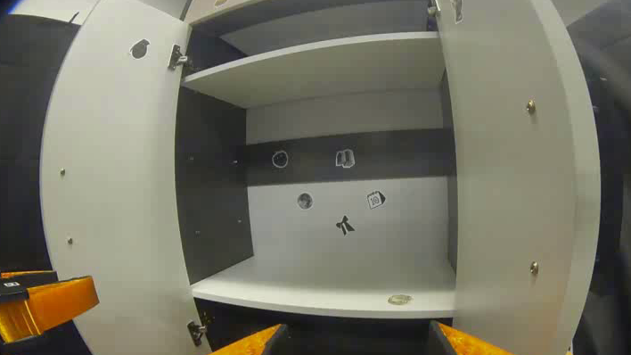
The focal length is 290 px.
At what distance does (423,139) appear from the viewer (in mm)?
608

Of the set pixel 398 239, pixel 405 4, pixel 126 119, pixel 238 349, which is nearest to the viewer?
pixel 238 349

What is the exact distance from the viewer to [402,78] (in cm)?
55.3

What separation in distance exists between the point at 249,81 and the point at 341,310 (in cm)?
51.6

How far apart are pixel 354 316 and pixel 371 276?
0.15m

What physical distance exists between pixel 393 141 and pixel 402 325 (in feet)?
1.62

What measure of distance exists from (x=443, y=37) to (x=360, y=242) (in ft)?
1.72

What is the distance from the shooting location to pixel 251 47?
0.69 meters

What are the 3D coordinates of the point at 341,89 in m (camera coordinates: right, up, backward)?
(0.056, 0.235, -0.637)

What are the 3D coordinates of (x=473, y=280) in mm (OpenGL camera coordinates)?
(164, -120, -245)

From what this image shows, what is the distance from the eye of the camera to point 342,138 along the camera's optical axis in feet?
2.20

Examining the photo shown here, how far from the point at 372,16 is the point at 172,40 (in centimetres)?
43.3

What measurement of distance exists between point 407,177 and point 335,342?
1.489 ft

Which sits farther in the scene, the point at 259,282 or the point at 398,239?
the point at 398,239

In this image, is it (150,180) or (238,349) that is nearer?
(238,349)

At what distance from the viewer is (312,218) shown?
2.267ft

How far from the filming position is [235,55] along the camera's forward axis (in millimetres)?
699

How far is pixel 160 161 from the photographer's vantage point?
46.3 centimetres

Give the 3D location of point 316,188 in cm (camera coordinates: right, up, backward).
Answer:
(0.3, -3.0, -68.9)

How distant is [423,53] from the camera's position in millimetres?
424

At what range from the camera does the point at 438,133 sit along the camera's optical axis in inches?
23.51

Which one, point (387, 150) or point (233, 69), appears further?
point (387, 150)

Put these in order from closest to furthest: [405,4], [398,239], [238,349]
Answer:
[238,349], [405,4], [398,239]
